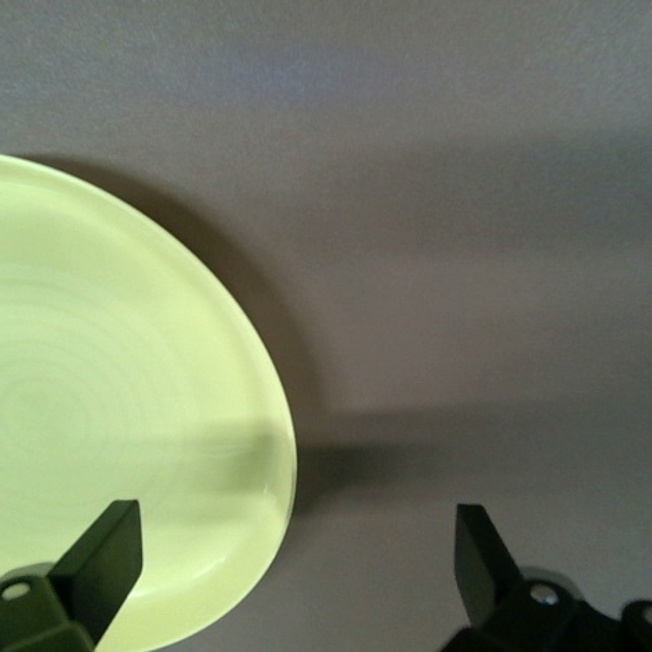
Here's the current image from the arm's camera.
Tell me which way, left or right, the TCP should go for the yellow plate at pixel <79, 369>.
left
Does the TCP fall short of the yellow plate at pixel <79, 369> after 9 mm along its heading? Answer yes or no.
yes
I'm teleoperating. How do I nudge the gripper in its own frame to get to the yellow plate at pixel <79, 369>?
left 76 mm / up 42 mm / forward 20 mm
